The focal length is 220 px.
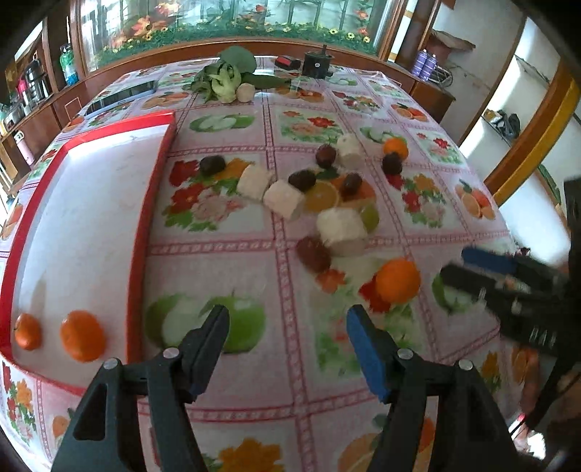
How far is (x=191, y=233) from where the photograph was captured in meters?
0.167

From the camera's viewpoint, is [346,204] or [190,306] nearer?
[190,306]

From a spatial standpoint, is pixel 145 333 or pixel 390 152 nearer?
pixel 145 333

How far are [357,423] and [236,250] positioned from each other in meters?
0.156

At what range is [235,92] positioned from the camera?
0.852 ft

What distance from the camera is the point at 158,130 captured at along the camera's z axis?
0.717 ft

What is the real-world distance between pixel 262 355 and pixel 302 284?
0.058 metres

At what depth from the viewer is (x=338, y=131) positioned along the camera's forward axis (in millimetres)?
272

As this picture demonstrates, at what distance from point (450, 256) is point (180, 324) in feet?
0.858

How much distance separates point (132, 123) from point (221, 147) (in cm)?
13.6

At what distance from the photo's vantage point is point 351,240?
155mm

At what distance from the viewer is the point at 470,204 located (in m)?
0.239

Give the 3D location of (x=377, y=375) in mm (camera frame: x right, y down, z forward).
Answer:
(33, 46, 68)

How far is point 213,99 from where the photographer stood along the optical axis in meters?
0.278

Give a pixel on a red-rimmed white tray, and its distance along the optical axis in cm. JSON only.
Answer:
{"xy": [151, 203], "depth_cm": 15.7}

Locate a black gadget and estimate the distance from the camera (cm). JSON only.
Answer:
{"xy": [318, 65], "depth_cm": 35.8}

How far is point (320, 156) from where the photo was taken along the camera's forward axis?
21.6 cm

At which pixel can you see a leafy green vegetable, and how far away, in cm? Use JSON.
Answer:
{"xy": [225, 78], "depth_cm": 25.5}

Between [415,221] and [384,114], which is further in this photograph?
[384,114]

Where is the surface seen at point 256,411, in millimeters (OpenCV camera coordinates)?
(-19, 101, 113)
